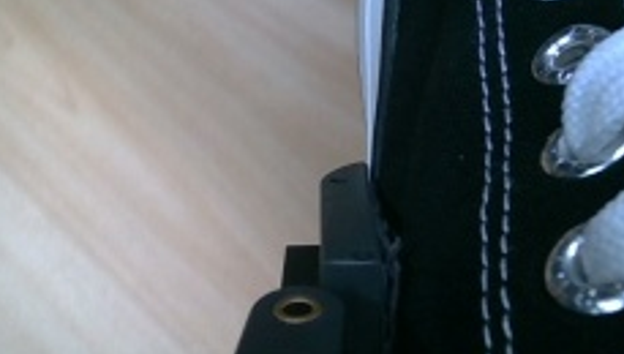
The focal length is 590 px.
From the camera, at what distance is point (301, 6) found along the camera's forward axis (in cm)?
27.5

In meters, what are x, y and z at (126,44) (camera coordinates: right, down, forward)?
(-0.087, -0.062, 0.282)

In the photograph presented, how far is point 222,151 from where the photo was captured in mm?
264

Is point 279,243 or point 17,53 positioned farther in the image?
point 17,53

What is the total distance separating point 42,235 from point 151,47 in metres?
0.097

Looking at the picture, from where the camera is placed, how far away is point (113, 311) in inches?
9.95

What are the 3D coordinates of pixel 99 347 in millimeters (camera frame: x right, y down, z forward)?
(-87, 70, 250)

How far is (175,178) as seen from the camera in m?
0.263

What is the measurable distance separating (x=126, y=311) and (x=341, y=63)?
14.1 centimetres

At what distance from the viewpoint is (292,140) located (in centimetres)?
26.1

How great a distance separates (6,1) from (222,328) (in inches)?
7.61

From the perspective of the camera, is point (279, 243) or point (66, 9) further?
point (66, 9)

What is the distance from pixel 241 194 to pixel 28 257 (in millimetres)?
96

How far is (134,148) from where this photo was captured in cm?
26.9

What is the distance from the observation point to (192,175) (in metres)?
0.263

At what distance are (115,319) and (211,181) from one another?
0.070m

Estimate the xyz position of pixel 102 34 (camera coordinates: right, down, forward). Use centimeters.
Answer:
(-9.9, -6.8, 28.5)

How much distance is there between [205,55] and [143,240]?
0.290ft

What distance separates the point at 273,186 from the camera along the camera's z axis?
257mm

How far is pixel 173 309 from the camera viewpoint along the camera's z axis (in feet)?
0.819
